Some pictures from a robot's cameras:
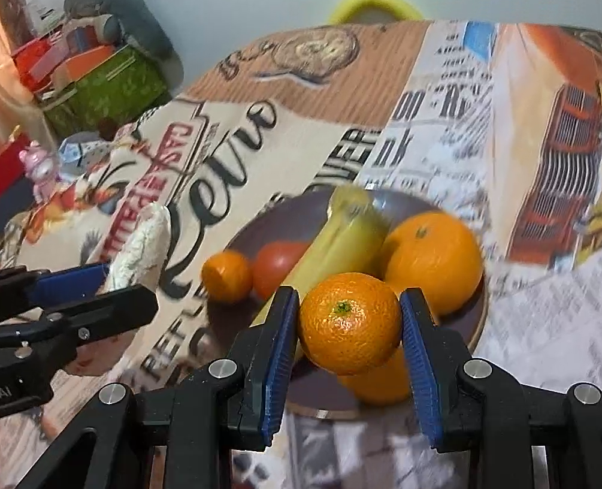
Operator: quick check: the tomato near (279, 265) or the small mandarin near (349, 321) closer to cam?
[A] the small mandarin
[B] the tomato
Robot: [A]
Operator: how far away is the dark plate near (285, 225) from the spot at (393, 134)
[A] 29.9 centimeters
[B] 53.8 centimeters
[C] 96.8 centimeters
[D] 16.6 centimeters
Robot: [D]
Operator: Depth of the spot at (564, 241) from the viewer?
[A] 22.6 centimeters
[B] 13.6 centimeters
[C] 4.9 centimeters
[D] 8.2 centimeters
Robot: [A]
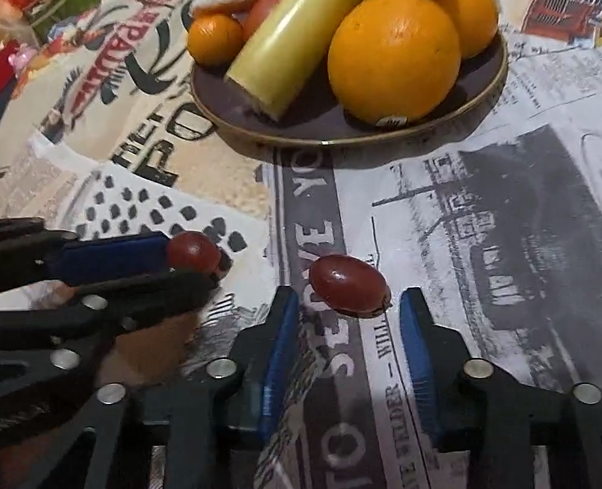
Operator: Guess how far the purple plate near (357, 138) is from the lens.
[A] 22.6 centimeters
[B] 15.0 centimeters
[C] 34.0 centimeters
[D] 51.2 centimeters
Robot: [B]
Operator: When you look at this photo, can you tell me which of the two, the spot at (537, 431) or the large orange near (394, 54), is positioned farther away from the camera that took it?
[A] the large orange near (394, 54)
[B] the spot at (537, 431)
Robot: [A]
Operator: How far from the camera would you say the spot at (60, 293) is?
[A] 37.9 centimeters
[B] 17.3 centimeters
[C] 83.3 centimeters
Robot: [B]
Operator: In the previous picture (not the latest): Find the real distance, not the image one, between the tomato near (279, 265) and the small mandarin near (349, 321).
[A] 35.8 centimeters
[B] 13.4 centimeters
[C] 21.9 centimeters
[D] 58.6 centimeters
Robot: [B]
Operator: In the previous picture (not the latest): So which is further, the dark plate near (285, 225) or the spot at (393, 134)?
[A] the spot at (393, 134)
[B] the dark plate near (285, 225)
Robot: [A]
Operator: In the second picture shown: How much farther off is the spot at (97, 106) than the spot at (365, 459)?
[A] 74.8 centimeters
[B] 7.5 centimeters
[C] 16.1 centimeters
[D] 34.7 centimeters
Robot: [C]
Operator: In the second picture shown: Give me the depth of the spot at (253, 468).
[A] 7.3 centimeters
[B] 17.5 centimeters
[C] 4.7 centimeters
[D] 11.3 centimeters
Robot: [D]
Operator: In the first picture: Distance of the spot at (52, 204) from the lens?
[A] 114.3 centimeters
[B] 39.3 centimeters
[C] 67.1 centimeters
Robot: [B]
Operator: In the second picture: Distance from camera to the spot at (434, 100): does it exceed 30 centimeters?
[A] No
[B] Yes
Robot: [A]
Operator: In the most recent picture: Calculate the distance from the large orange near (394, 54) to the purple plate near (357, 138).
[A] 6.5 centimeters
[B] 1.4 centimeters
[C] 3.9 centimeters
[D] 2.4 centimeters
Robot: [C]
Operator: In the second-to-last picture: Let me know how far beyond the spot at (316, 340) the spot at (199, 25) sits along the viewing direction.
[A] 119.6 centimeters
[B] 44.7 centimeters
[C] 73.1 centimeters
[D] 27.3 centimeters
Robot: [A]
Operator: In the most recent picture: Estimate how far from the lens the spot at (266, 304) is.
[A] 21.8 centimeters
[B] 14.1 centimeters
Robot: [B]
